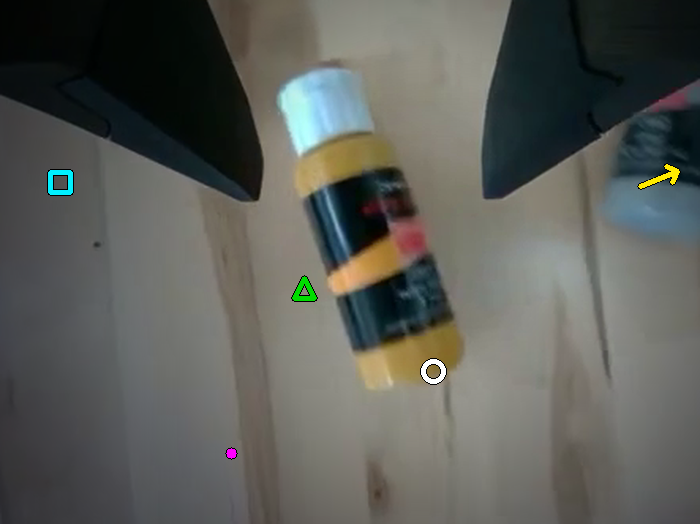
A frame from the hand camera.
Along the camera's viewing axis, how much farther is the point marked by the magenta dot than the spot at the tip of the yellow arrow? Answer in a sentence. Relative to the spot at the tip of the yellow arrow, the point marked by the magenta dot is further back by 0.058 m.
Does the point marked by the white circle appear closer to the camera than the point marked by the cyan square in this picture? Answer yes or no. Yes.
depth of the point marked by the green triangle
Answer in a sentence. The distance from the camera to the point marked by the green triangle comes out to 0.188 m.
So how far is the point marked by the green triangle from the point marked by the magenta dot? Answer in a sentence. The distance separating the point marked by the green triangle and the point marked by the magenta dot is roughly 0.066 m.
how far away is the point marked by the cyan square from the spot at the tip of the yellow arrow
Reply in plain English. Straight-line distance, the spot at the tip of the yellow arrow to the point marked by the cyan square: 0.212 m.
